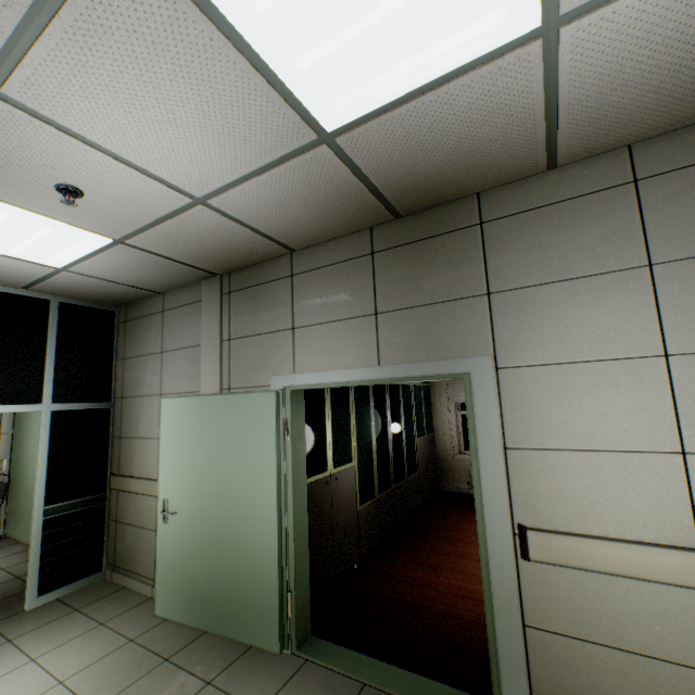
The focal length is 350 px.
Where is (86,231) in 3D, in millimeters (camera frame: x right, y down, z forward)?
(-1966, -870, 2615)

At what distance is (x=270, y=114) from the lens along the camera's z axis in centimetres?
162

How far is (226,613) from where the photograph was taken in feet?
9.65

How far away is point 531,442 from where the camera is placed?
2059mm

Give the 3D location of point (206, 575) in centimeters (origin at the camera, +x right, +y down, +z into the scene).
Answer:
(-124, 201, 307)

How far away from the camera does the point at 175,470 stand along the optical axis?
11.1ft

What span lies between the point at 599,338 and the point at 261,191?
2189 millimetres

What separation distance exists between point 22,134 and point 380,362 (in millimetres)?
2332

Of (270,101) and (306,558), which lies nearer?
(270,101)

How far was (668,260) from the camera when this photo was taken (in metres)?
1.83

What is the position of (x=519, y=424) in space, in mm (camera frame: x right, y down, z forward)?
(1040, 463, 2100)

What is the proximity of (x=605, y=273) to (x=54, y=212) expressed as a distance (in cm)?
347

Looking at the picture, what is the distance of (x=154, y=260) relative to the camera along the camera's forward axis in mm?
3162

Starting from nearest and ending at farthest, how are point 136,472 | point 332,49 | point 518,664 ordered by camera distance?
1. point 332,49
2. point 518,664
3. point 136,472

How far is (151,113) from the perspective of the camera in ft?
5.19

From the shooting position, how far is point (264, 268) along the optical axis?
333 cm

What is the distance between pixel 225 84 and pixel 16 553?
22.3ft

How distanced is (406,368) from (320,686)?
2282 mm

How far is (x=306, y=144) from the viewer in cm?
184

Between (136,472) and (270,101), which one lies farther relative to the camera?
(136,472)

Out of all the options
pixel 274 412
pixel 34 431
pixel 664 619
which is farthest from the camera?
pixel 34 431

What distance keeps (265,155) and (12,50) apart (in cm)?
100

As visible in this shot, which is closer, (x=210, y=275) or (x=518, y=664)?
(x=518, y=664)
